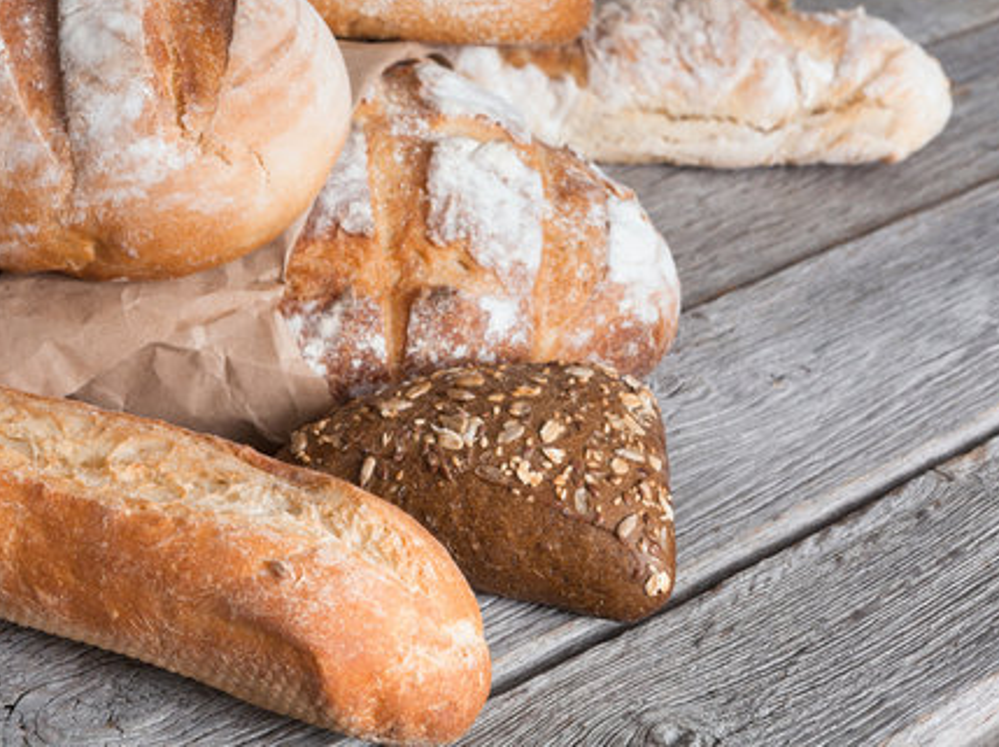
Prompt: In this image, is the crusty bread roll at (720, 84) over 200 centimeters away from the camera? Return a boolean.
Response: false

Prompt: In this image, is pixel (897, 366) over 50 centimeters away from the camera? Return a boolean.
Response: true

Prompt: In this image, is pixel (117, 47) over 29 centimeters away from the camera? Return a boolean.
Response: true

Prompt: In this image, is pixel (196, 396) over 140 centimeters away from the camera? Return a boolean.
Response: false

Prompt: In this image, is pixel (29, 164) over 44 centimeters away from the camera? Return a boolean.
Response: true

